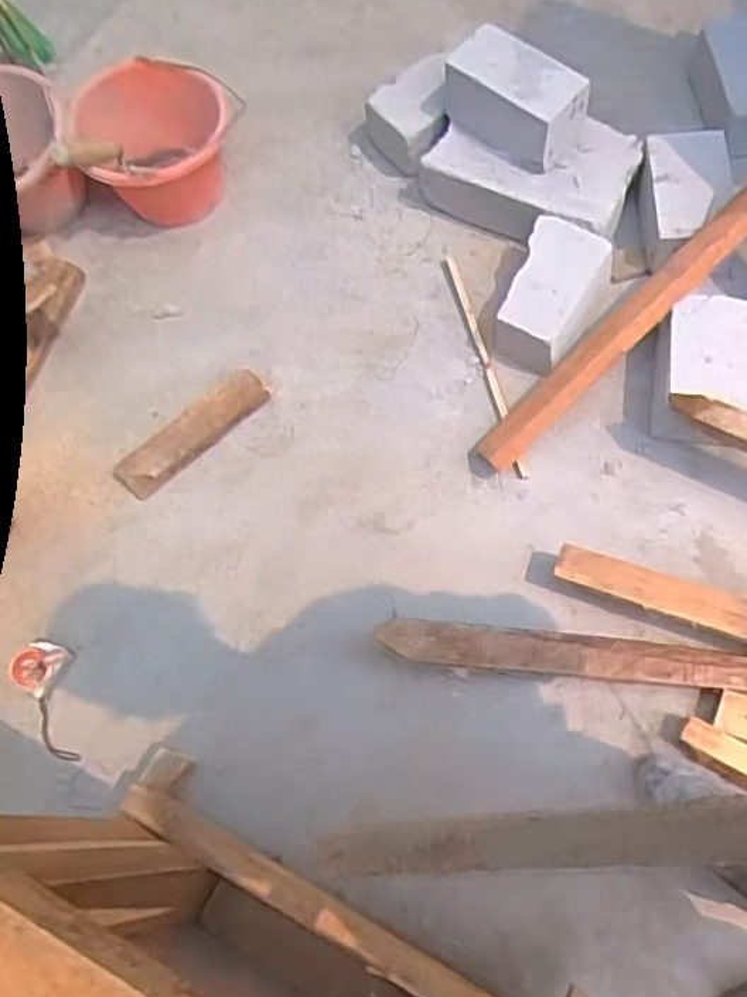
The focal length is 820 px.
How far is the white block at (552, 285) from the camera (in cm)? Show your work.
Edge pixels: (585, 229), (523, 370)
Physical size ≈ 23.7 cm
Size in the image = √((585 - 523)² + (370 - 229)²) = 154 px
Depth = focal length × physical size / size in the image = 820 × 23.7 / 154 = 126.2 cm
